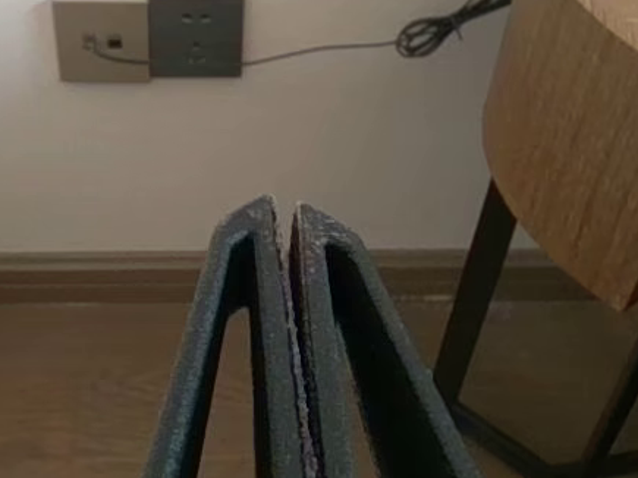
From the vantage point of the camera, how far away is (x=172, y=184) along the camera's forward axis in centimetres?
105.0

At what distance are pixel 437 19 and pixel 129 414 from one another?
52.3 centimetres

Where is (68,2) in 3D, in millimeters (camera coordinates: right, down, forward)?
(-231, -219, 865)

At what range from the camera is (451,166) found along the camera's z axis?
1.072 meters

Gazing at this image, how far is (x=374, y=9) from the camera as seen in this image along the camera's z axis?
0.912 metres

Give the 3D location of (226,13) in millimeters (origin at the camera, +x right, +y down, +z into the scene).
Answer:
(-88, -210, 893)

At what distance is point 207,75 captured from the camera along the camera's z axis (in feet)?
3.091

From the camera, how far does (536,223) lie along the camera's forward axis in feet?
2.054

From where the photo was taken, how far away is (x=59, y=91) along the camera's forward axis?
941mm

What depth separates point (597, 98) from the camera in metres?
0.550

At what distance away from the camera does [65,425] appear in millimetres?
1022

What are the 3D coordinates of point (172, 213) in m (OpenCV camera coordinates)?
(-0.169, -0.030, 1.085)

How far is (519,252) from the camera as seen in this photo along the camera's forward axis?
1.179 meters

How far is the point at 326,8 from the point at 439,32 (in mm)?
114
